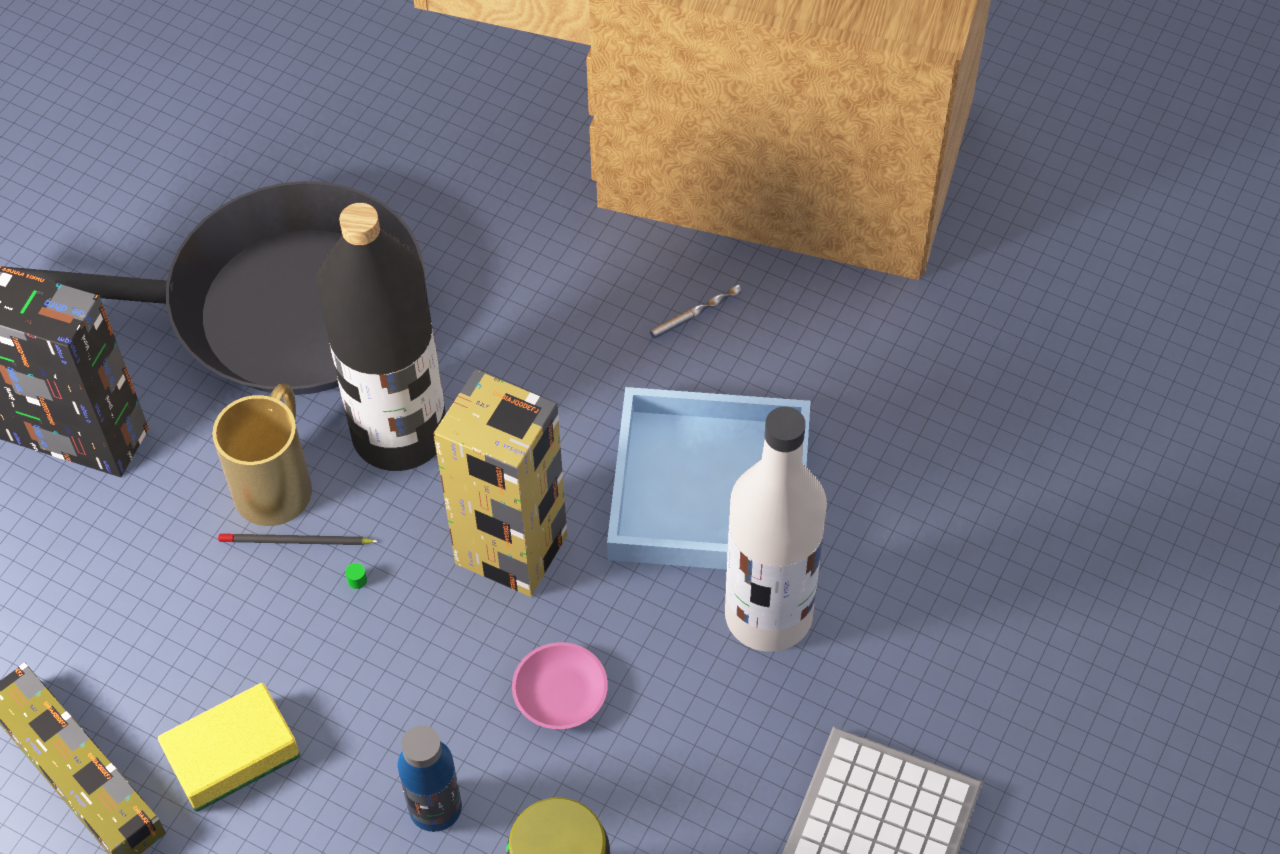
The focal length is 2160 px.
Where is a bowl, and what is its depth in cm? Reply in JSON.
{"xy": [559, 685], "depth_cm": 182.0}
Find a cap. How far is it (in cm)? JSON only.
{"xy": [356, 576], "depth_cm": 186.3}
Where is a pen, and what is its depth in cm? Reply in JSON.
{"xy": [294, 539], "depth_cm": 189.5}
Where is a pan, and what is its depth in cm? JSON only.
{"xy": [253, 284], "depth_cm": 205.0}
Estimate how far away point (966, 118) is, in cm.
213.3
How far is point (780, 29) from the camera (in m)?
1.82
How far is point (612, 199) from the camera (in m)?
2.08
